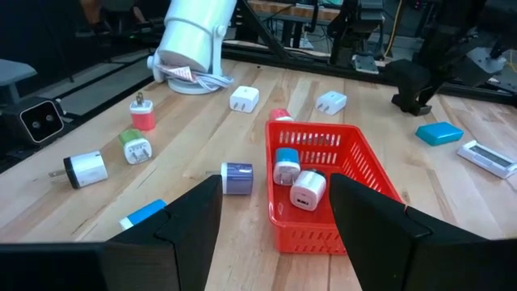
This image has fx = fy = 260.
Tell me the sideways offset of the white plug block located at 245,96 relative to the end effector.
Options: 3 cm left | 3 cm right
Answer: 3 cm left
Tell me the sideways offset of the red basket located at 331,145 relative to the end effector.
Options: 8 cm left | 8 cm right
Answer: 8 cm right
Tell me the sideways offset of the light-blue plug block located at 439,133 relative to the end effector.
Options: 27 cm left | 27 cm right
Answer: 27 cm right
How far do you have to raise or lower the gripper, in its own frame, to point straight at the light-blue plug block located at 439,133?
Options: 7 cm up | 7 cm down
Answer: 7 cm down
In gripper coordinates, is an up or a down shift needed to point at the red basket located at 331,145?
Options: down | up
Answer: down
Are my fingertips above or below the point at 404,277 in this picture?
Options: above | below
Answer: above
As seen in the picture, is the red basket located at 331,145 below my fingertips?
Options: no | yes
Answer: no
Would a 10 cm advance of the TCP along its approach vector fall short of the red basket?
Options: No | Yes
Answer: Yes
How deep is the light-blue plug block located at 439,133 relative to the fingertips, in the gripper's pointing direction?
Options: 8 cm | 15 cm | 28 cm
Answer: 28 cm
